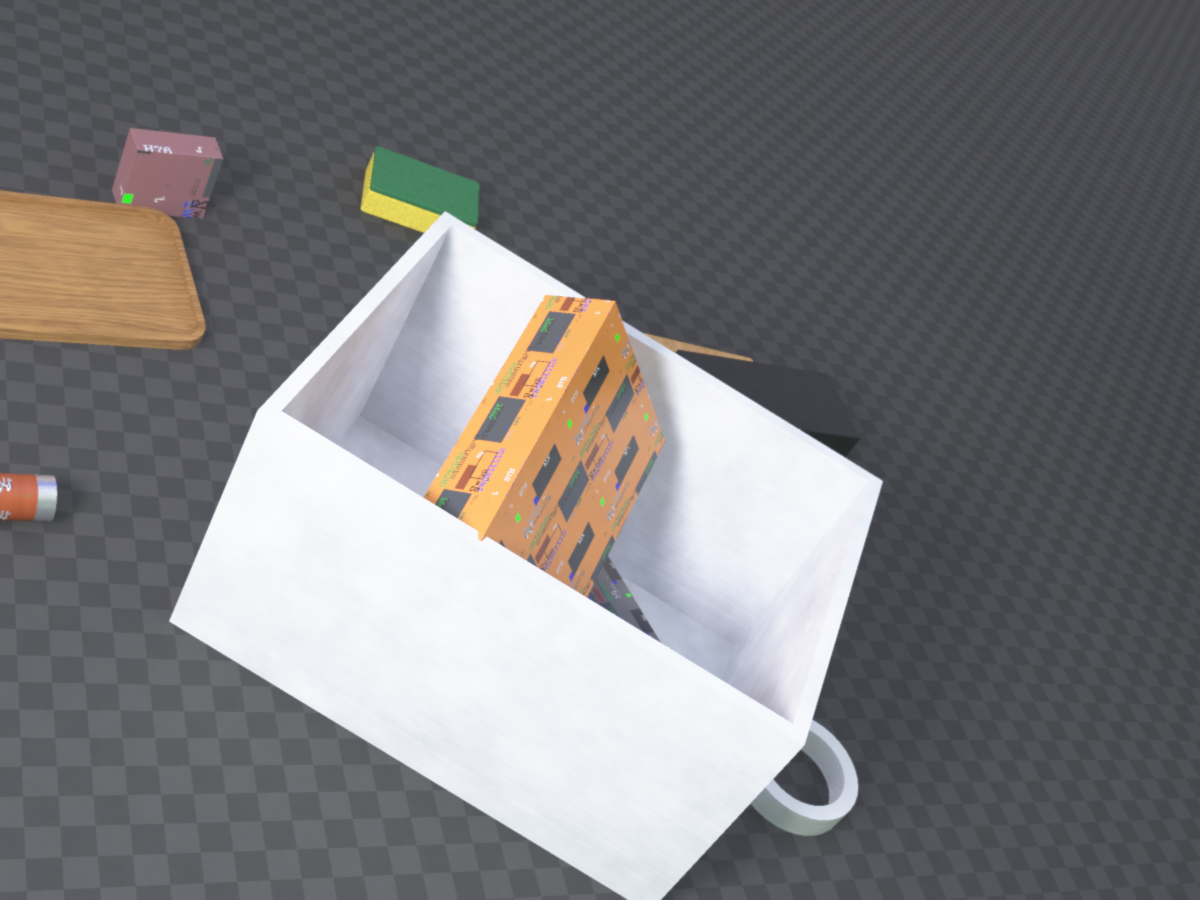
Operator: I'd like the distance from the camera to the sponge at (416, 192).
Robot: Close to 1.52 m.
Operator: The spot at pixel (696, 134) nearer to the lens than the box at (556, 443)?
Robot: nope
Operator: Depth-wise, the spot at pixel (427, 407) or the battery at (27, 497): which comes first?
Robot: The battery at (27, 497) is nearer the lens.
Operator: What distance is there between the box at (556, 443) and the spot at pixel (1050, 414)?
Robot: Just about 1.00 m.
Operator: distance camera the spot at pixel (69, 645)
Robot: Approximately 1.04 m.
Operator: What's the distance to the spot at pixel (325, 426) from the camera position?
Robot: Its depth is about 1.17 m.
